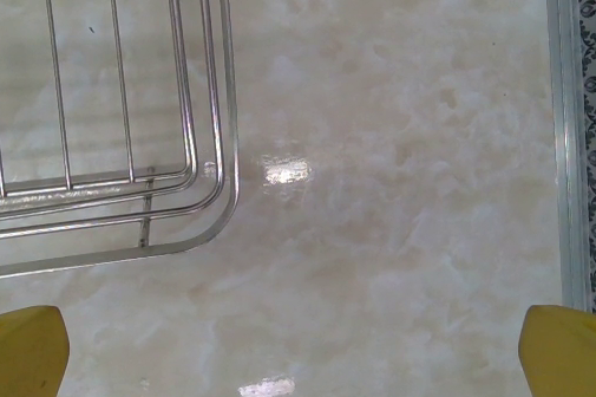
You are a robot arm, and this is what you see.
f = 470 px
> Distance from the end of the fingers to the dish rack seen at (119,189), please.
18.7 cm.
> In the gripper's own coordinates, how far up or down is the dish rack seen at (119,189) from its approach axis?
Down: 5.6 cm.
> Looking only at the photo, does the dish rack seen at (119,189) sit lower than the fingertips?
No.
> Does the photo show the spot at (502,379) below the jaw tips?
Yes.
